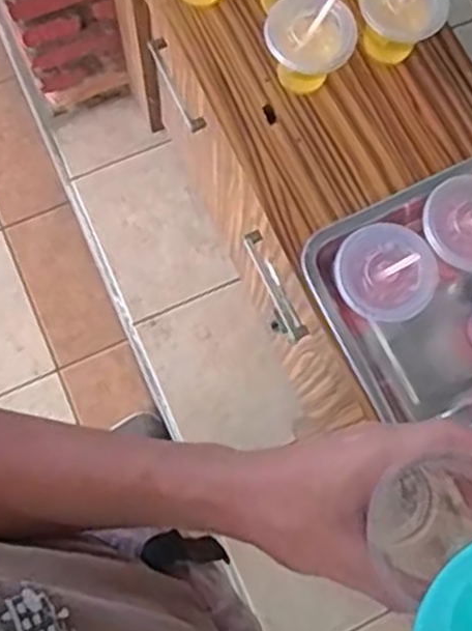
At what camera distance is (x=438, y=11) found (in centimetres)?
78.5

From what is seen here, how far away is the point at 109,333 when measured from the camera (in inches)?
58.89

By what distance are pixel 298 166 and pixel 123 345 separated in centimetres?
73.5

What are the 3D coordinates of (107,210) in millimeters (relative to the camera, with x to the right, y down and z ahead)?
(-237, -194, 1451)

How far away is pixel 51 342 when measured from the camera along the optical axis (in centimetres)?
149.2

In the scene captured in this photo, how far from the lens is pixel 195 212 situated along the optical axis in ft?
4.720

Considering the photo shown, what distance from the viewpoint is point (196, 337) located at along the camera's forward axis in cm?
138.3

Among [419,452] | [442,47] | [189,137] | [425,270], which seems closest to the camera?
[419,452]

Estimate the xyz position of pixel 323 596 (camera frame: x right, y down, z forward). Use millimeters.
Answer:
(138, 433, 1294)

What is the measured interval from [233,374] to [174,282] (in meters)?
0.192

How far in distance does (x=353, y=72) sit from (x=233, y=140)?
0.517ft

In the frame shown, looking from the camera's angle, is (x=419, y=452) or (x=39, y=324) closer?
(x=419, y=452)

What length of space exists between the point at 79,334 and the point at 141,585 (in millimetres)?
1087

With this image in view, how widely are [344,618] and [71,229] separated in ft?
2.708

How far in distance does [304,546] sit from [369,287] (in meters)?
0.337

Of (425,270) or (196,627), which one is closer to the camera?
(196,627)

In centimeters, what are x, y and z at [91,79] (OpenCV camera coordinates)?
(-26.0, -42.5, 139.3)

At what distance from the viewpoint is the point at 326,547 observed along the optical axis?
429mm

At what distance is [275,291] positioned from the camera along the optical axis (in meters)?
1.033

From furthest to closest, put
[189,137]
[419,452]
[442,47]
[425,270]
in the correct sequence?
[189,137]
[442,47]
[425,270]
[419,452]

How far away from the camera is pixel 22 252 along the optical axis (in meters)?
1.509

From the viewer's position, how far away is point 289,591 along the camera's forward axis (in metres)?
1.290

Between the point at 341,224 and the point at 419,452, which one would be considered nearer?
the point at 419,452
